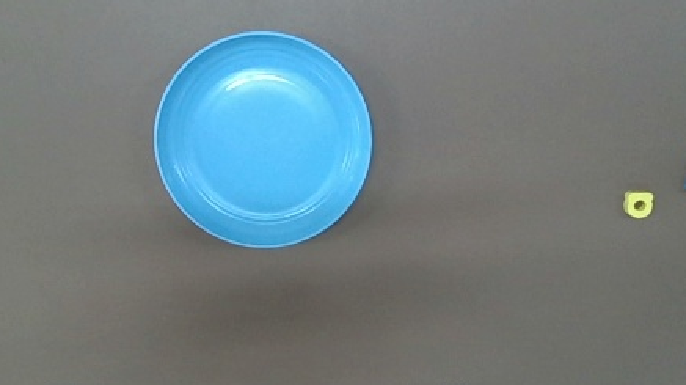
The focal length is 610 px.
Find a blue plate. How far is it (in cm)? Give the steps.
Position in the image: (261, 120)
Edges: (154, 139), (371, 139)
Apparent span = 371 − 154 = 217 px
True span ≈ 19.6 cm
Distance = focal length × true span / apparent span = 610 × 19.6 / 217 = 55.1 cm
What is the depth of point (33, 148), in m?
0.577
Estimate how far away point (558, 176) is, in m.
0.580
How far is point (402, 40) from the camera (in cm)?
55.9
